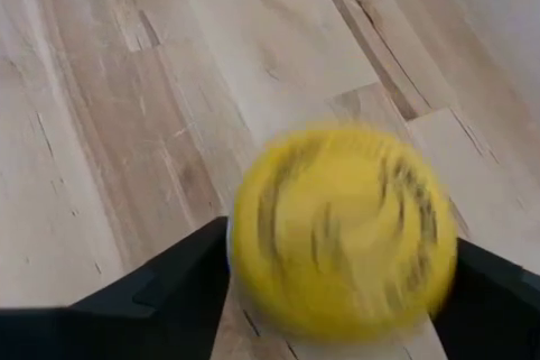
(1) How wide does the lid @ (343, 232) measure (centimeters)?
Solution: 5.1
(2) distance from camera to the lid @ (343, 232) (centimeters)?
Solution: 7.4
